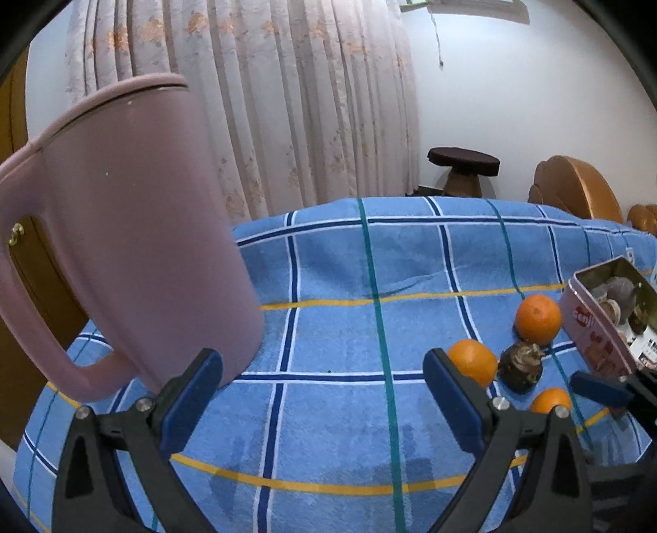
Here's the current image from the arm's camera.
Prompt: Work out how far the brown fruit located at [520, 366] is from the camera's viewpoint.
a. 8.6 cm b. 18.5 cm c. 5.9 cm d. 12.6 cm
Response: d

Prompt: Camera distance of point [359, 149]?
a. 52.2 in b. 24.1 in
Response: a

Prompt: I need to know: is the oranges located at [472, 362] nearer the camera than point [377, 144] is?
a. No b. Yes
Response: b

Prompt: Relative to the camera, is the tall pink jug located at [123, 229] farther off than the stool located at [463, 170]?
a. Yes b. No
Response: b

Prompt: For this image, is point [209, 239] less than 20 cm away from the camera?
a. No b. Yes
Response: b

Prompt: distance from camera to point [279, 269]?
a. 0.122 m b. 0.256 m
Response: b

